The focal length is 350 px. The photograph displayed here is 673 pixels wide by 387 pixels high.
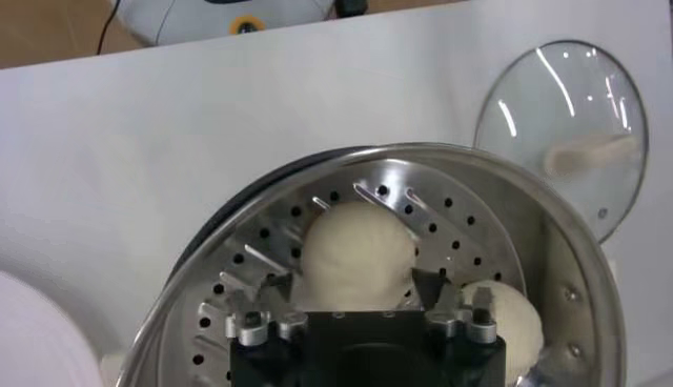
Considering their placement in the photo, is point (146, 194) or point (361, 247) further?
point (146, 194)

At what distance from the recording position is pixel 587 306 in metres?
0.23

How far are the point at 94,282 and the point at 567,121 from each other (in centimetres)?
58.5

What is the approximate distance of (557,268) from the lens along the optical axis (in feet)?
0.80

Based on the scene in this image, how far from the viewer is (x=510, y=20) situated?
0.42m

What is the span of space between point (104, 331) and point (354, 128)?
1.076 ft

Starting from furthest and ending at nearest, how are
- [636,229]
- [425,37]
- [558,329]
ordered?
[636,229] > [425,37] > [558,329]

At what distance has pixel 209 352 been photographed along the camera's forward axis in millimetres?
224

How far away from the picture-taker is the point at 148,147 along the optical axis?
1.097ft

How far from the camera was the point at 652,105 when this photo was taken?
1.625 feet

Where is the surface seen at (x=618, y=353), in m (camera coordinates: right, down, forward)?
(0.177, 0.097, 0.217)

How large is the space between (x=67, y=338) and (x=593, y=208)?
637mm

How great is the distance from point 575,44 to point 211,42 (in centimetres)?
45.5

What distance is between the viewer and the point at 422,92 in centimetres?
40.3

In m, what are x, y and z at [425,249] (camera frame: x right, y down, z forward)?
(0.065, 0.037, 0.259)

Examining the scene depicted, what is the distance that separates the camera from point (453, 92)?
41.3cm

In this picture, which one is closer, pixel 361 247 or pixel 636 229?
pixel 361 247

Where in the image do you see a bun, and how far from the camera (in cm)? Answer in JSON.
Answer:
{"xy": [357, 253], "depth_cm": 23.0}
